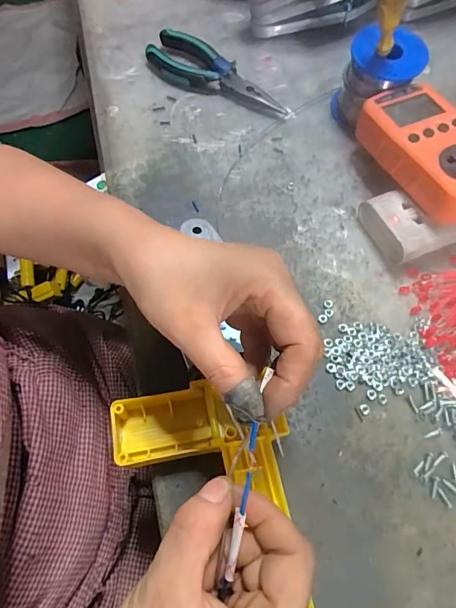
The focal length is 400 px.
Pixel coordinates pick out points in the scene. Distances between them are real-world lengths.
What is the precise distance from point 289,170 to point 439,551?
32.4 centimetres

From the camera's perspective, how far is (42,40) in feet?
5.13

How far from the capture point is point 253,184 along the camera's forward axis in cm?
37.7

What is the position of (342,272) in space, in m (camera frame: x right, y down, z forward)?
(0.097, -0.027, 0.349)

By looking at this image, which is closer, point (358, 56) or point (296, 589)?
point (296, 589)

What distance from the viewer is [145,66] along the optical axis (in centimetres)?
42.8

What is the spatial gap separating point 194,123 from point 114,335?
26.0 cm

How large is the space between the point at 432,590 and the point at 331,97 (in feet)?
1.40

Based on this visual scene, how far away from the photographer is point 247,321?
23.1cm

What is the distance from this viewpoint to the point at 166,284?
0.19 m

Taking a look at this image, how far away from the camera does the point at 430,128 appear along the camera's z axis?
335mm

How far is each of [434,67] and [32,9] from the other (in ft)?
5.58

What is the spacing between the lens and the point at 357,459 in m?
0.29

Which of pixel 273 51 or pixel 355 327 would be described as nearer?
pixel 355 327

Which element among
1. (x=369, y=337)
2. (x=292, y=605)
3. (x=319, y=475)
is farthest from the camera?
(x=369, y=337)

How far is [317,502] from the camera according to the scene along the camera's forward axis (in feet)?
0.91

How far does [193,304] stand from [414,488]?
21.5 centimetres

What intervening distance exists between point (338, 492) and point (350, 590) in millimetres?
57

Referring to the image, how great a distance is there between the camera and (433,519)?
278 millimetres

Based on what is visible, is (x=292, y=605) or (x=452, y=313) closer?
(x=292, y=605)

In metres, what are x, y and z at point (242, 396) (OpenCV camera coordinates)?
(0.007, 0.045, 0.192)

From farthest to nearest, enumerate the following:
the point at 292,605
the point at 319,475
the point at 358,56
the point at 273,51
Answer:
the point at 273,51 → the point at 358,56 → the point at 319,475 → the point at 292,605

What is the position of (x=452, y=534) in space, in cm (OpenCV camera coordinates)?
(15.0, 15.4, 27.6)
